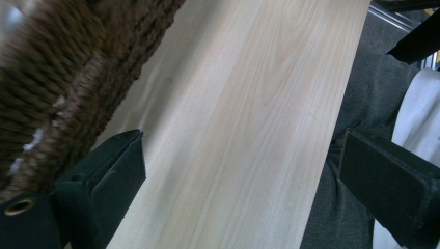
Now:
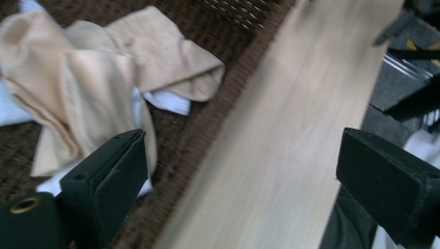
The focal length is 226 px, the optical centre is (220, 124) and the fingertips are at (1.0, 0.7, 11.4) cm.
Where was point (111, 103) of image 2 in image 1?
out of view
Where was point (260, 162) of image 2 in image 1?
[223, 110]
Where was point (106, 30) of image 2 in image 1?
out of view
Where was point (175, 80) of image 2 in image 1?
out of view
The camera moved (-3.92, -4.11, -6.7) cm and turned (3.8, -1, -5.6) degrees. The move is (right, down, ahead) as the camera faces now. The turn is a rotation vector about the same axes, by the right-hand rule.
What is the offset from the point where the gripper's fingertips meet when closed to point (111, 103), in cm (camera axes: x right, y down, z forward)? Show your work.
In image 1: out of view, so can't triangulate
Depth by eye ≈ 20.0 cm
Right of the camera = (x − centre x) × depth / focal length = (111 − 220) × 20.0 / 226 = -9.6 cm
Down from the camera = (y − centre y) × depth / focal length = (103 − 124) × 20.0 / 226 = -1.9 cm
From the fingertips = (right, down, depth) − fingertips = (-9.6, -1.9, 20.0) − (1.0, 0.7, 11.4) = (-10.6, -2.6, 8.6) cm
Between the fingers? no
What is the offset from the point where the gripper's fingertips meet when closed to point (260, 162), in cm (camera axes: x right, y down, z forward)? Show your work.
In image 1: (223, 110)
Lens distortion: small
Corrected for the turn = (223, 110) rotated by (-3.8, 1, 5.6) degrees = (228, 126)
Disparity in y = 126 − 162 = -36 px
Pixels from centre = 126 − 124 = 2 px
Depth = (focal length × move down − pixels from centre × move ahead) / disparity = (226 × (-4.11) − 2 × (-6.7)) / (-36) = (-928.86 − (-13.4)) / (-36) = -915.46 / (-36) = 25.4 cm
Right of the camera = (x − centre x) × depth / focal length = (260 − 220) × 25.4 / 226 = 4.5 cm
Down from the camera = (y − centre y) × depth / focal length = (162 − 124) × 25.4 / 226 = 4.3 cm
From the fingertips = (right, down, depth) − fingertips = (4.5, 4.3, 25.4) − (1.0, 0.7, 11.4) = (3.5, 3.6, 14.0) cm
Between the fingers? no
